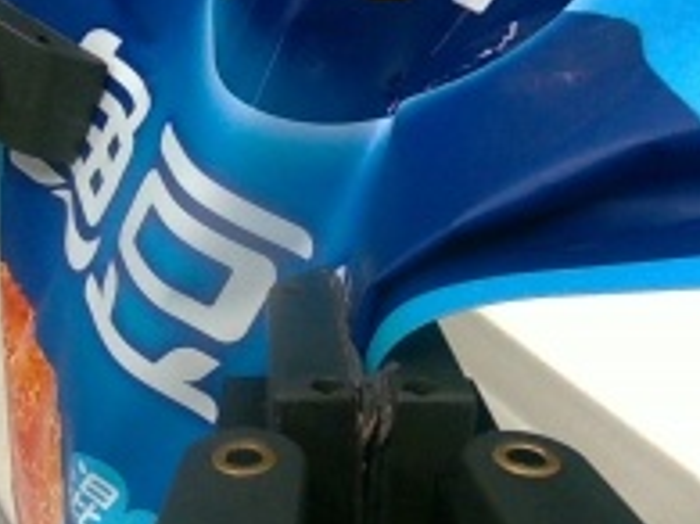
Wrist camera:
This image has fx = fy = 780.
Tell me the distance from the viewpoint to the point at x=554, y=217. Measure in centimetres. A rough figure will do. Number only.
9
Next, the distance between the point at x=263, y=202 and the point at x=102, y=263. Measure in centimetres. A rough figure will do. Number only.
4
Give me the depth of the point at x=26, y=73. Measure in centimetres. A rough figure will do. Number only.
13
